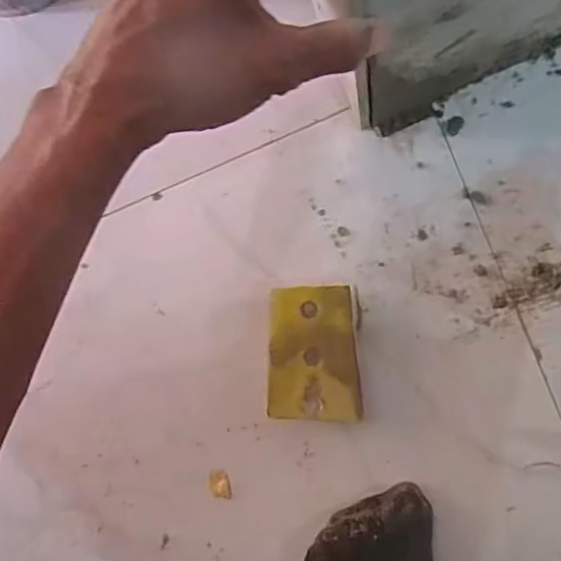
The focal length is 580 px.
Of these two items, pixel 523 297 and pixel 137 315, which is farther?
pixel 137 315

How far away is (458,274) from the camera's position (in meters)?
0.47

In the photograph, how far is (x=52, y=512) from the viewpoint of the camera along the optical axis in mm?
532

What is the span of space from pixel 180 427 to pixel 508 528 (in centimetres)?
27.9

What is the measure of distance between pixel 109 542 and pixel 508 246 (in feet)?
1.39

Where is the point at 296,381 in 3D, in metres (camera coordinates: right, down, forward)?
(0.012, 0.079, 0.456)

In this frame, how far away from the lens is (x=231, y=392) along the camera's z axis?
0.50 meters

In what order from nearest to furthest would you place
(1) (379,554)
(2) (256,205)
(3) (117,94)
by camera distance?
(3) (117,94)
(1) (379,554)
(2) (256,205)

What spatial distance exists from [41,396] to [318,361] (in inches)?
10.27

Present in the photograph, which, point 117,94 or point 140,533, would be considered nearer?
point 117,94

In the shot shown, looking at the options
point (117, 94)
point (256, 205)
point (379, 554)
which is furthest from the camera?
point (256, 205)

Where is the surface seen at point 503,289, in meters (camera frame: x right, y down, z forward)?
(0.177, 0.007, 0.463)

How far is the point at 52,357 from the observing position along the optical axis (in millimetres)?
529

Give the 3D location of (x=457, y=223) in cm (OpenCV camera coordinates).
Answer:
(14.2, -4.6, 46.8)

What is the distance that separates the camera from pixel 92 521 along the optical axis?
521mm

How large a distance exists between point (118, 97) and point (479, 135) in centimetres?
31.6

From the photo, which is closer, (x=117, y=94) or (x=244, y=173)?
(x=117, y=94)

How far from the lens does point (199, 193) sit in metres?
0.51

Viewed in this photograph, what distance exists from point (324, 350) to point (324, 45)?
0.24 m

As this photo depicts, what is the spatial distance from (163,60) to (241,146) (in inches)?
9.82

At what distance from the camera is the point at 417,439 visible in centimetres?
47.2

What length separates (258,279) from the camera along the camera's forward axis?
1.639ft

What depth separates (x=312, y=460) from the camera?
19.17 inches
